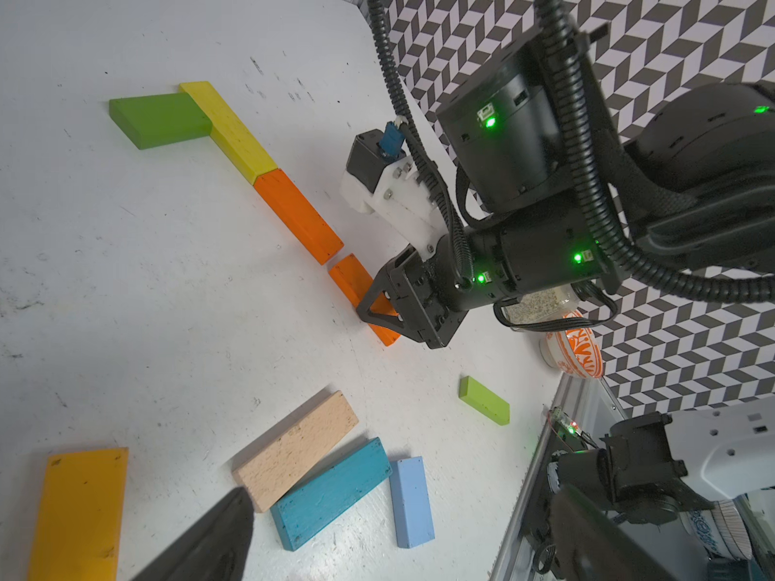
claw tip to the yellow block at column 227, row 131 distance: 302 millimetres
gripper move toward the green block at column 156, row 117: left: 174 millimetres, then up: 98 millimetres, then forward: 219 millimetres
the beige block at column 295, row 450 observed depth: 224 millimetres
hand lateral shift for the beige block at column 295, row 450: left: 62 millimetres
